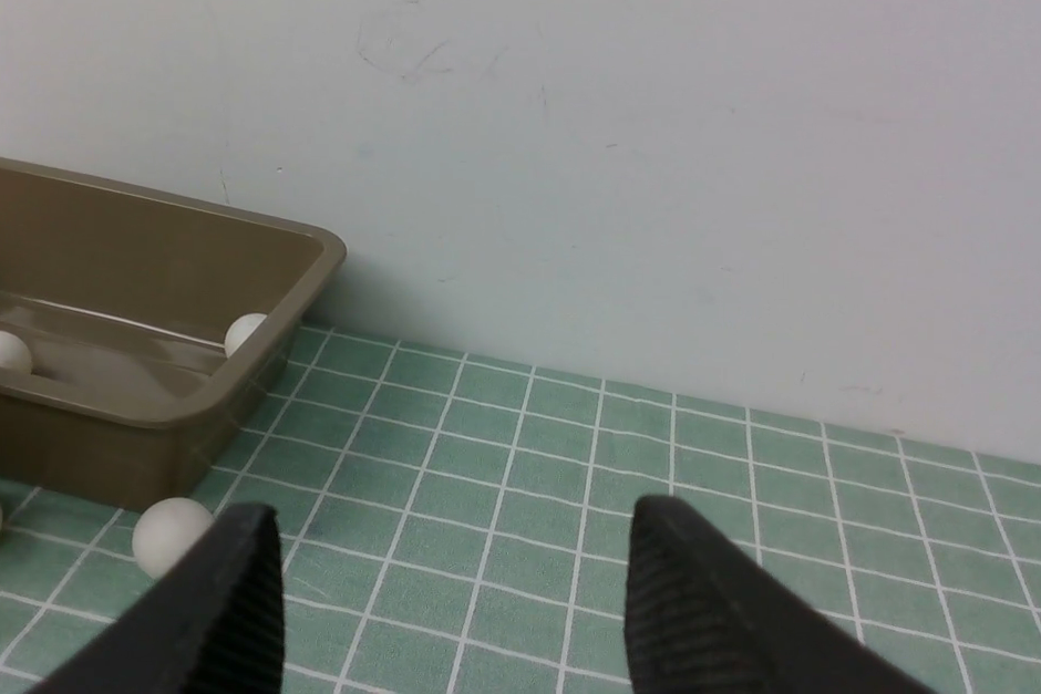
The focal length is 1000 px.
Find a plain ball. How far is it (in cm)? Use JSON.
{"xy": [175, 520], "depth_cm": 48.1}
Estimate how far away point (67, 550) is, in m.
0.505
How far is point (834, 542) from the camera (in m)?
0.565
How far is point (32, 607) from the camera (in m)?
0.472
